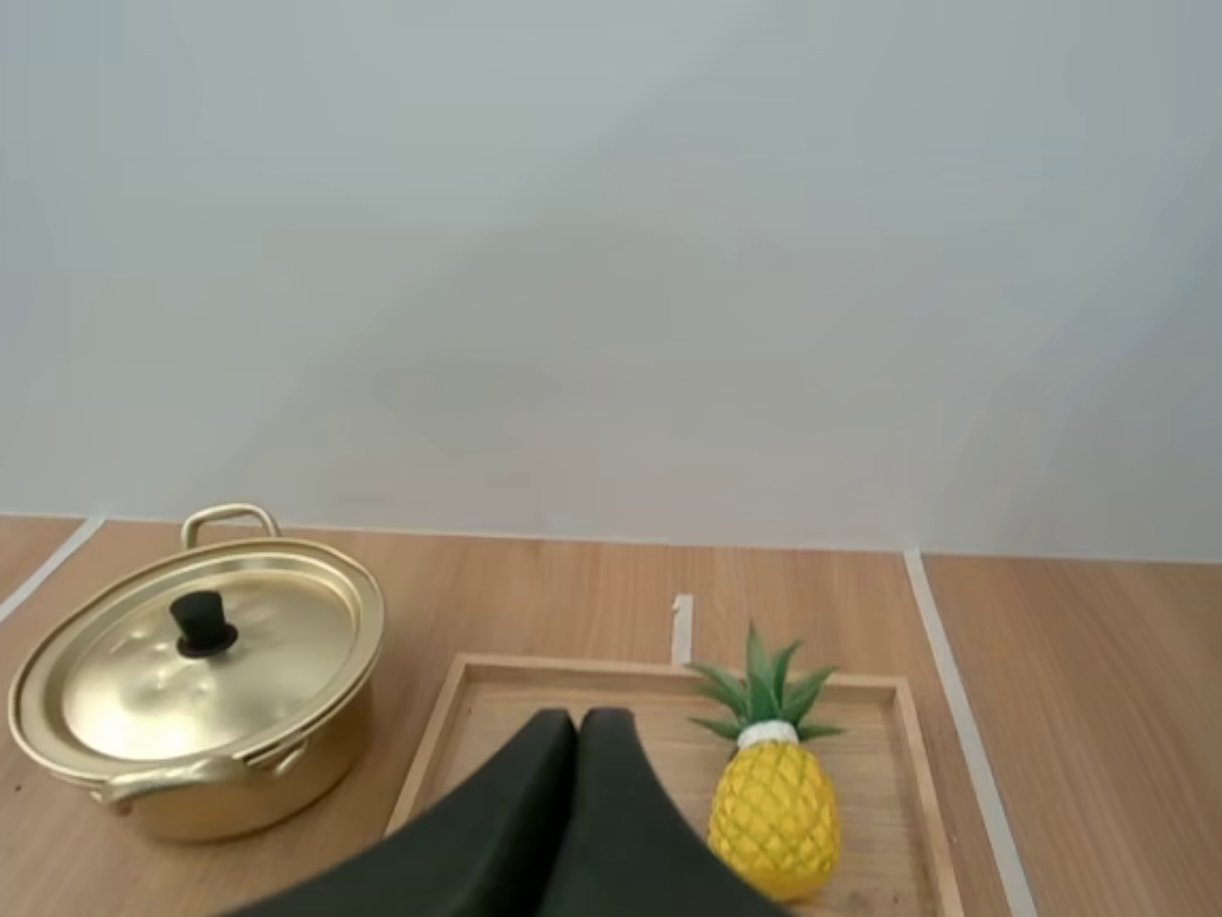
how wide is the gold pot at (203,698), more than 10 inches? Yes or no? Answer: No
Tell me the distance between the wooden tray at (890,896) and the gold pot at (203,698). Report lengths in inches. Just the number. Answer: 12.9
Where along the depth axis is the gold pot at (203,698), counting from the camera? Report lengths in inches. Just the number. Answer: 15.0
